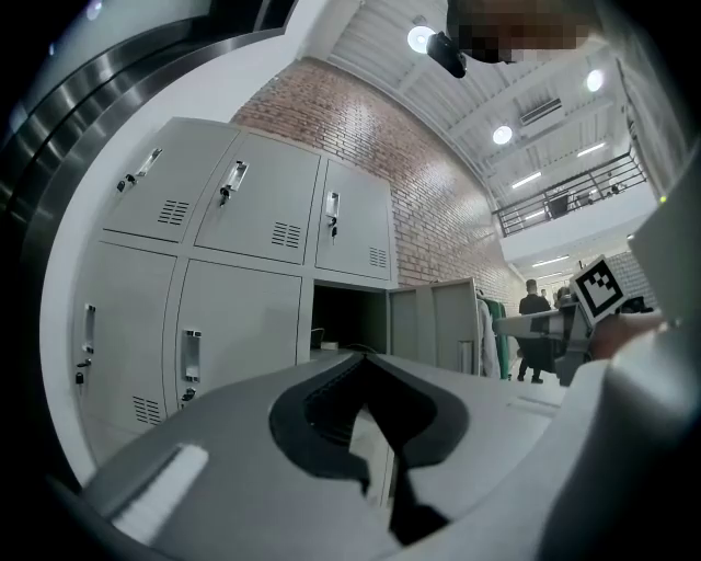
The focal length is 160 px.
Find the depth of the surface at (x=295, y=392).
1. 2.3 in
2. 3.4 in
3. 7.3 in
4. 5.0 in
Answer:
1.
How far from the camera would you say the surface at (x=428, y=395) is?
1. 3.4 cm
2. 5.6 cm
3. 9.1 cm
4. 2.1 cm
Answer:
2.
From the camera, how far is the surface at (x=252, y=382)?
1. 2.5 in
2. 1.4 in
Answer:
1.
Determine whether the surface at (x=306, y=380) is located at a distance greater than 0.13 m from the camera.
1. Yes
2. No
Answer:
2.
